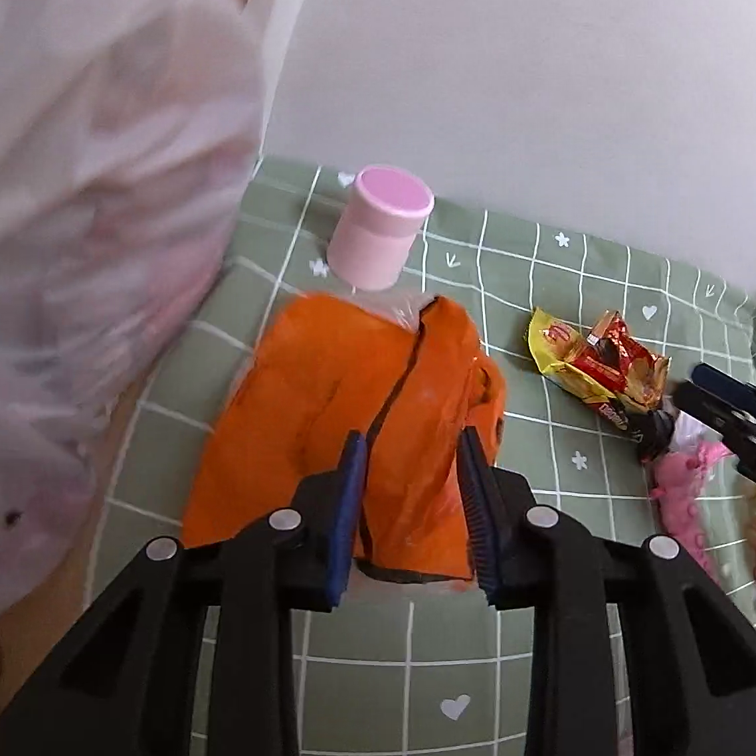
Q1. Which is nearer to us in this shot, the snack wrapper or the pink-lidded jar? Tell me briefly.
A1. The pink-lidded jar, I think.

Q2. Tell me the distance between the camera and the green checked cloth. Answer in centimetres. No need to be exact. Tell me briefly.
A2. Maybe 16 centimeters.

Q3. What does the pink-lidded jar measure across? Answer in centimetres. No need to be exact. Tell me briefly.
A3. Somewhere near 5 centimeters.

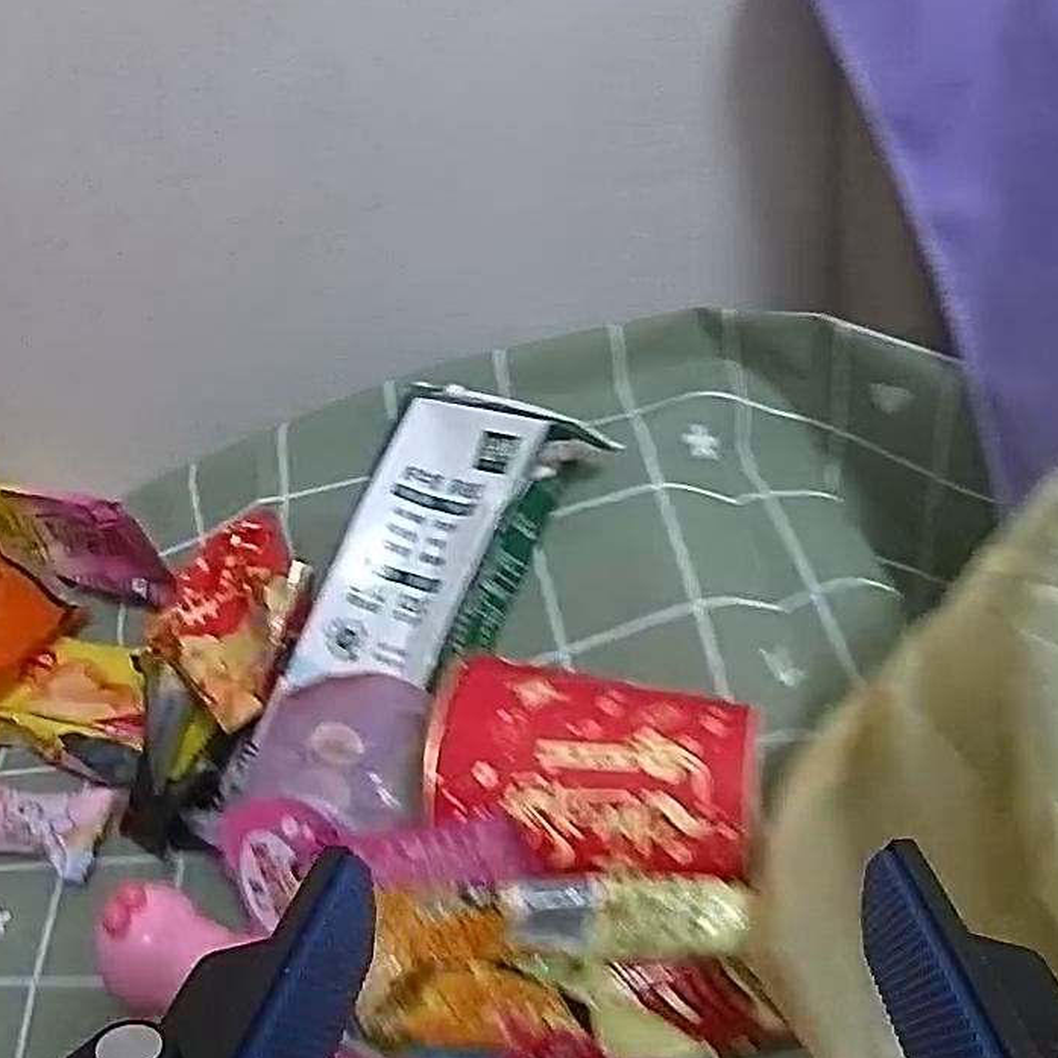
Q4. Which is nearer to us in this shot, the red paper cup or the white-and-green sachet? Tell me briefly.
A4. The red paper cup, I think.

